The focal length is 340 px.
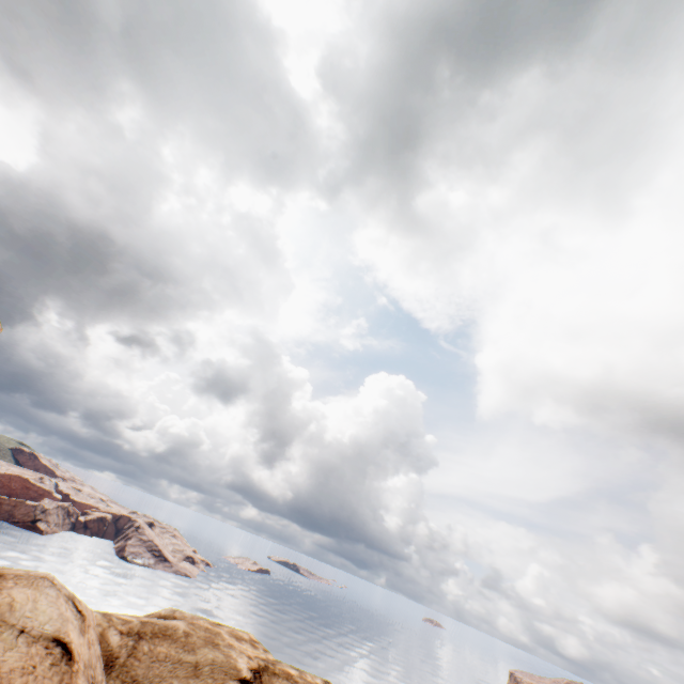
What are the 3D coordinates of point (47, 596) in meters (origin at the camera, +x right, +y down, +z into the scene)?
(-3.37, 2.92, 3.92)

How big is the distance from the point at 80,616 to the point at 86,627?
0.16 metres

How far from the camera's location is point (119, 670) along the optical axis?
5.00 m

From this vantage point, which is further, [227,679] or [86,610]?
[227,679]

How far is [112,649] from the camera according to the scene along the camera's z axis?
5.27 m

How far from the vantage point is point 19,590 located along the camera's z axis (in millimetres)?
3770

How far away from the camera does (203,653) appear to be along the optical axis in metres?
5.66

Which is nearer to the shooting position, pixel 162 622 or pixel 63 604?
pixel 63 604

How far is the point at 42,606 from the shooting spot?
3.75 meters

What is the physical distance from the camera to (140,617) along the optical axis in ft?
20.9

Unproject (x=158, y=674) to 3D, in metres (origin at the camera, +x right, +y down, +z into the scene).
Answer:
(-2.76, 5.02, 5.16)

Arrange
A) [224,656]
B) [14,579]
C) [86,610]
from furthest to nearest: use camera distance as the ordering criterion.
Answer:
[224,656], [86,610], [14,579]

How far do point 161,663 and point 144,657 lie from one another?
0.91 feet

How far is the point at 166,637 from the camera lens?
5.89 m

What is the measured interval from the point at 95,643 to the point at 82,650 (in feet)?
1.79

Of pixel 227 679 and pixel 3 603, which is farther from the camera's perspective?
pixel 227 679

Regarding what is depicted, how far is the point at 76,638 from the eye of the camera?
3.74m

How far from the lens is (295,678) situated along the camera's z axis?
569 cm

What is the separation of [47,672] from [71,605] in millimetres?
1269

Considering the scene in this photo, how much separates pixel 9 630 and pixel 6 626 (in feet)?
0.16

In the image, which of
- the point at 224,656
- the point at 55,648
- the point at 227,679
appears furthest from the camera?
the point at 224,656

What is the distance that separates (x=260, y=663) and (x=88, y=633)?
10.0 ft

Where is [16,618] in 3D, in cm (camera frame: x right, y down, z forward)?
(-324, 275, 340)
